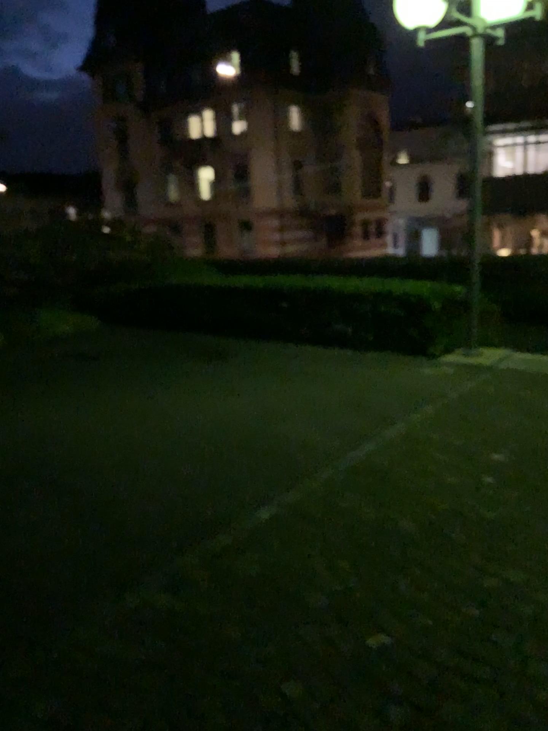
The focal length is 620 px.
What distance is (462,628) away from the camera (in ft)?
7.52

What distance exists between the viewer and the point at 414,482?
3.55 meters

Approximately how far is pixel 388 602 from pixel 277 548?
0.62 metres

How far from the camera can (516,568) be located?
265cm

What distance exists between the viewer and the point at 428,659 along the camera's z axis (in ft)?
7.00

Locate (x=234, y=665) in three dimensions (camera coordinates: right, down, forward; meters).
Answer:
(-0.13, 1.06, 2.14)

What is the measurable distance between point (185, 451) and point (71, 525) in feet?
3.71

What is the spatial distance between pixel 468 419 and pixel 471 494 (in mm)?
1308

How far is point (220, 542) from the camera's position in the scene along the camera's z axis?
2.97 metres

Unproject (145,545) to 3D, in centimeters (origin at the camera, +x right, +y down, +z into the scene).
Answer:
(-61, 90, 297)

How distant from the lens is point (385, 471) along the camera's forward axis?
3723mm

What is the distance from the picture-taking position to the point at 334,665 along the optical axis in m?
2.12

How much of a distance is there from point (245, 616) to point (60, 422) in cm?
304

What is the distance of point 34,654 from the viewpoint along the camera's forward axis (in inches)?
88.1

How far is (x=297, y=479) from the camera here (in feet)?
12.0

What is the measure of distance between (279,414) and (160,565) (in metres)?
2.27

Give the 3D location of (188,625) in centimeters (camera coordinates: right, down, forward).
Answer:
(-32, 102, 237)
